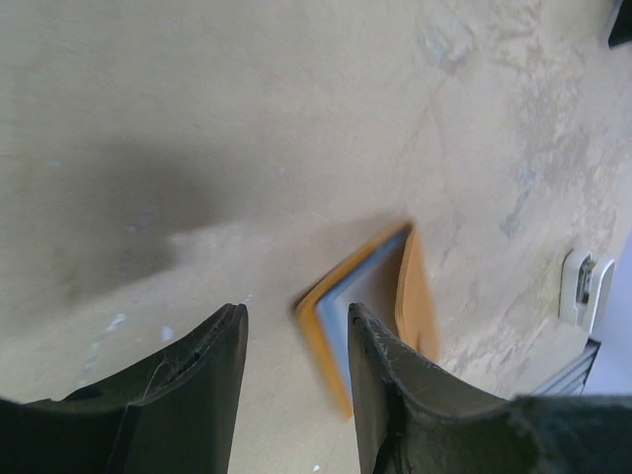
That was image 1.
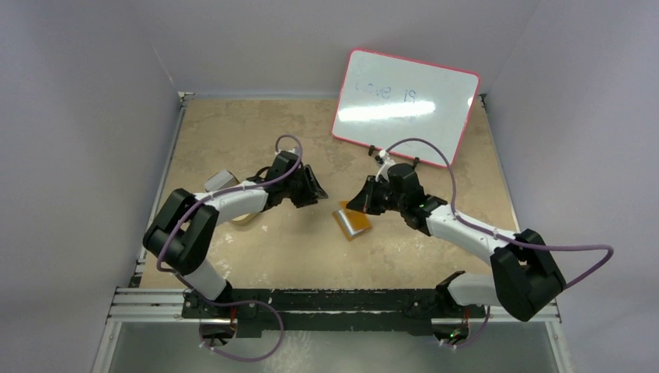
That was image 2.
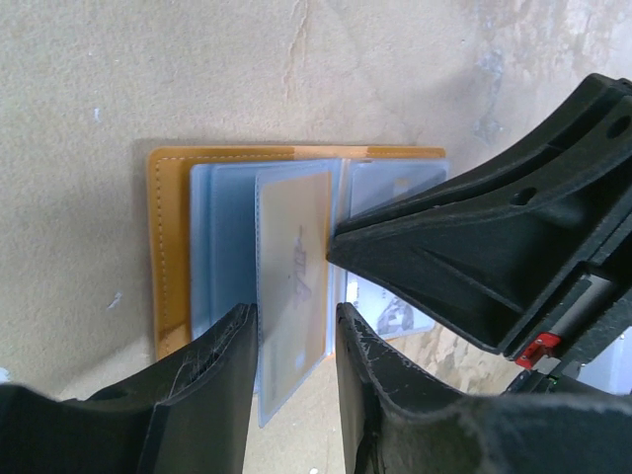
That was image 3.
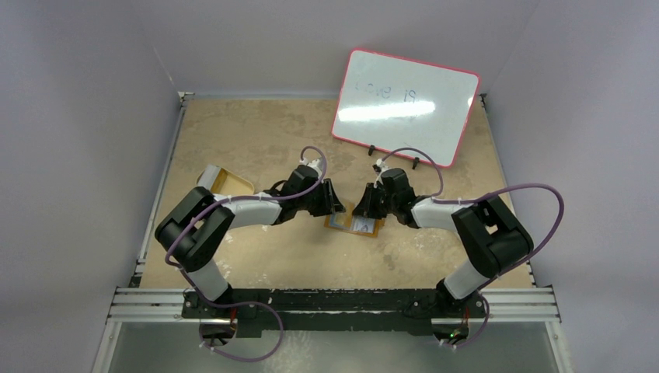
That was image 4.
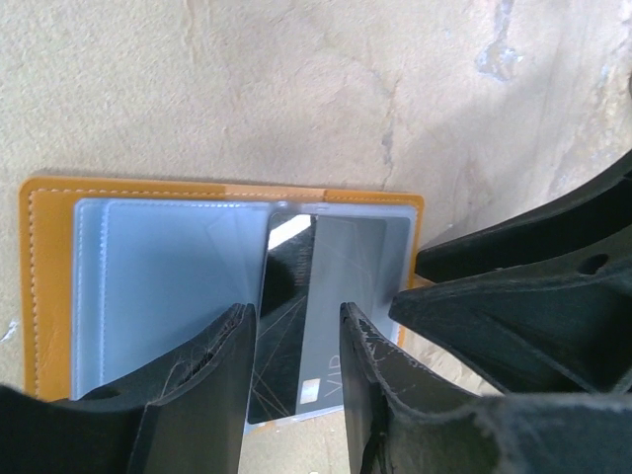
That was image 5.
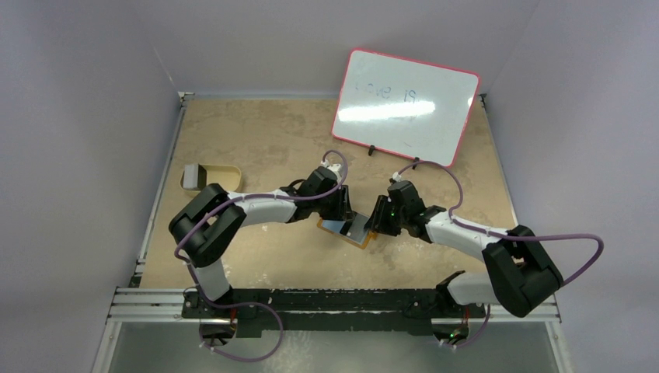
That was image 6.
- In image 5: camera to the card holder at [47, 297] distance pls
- About 125mm from the camera.
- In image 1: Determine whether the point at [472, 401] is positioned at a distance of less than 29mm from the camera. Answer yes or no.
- no
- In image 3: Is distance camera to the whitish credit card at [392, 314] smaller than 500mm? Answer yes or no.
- yes
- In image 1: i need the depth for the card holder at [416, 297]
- Somewhere near 267mm.
